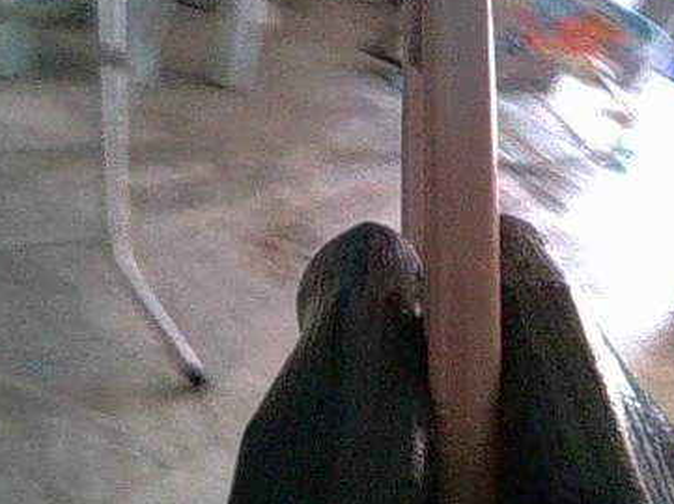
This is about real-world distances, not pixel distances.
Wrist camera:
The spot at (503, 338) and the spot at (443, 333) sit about 0.6 centimeters from each other.
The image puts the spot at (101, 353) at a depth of 103.9 centimeters.
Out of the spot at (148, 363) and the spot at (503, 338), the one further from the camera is the spot at (148, 363).
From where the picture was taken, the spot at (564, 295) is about 7.2 centimeters away.
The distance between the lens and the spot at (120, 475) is 92.8 centimeters.
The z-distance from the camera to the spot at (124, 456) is 94.3 centimeters.
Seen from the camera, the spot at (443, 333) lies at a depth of 6.7 centimeters.
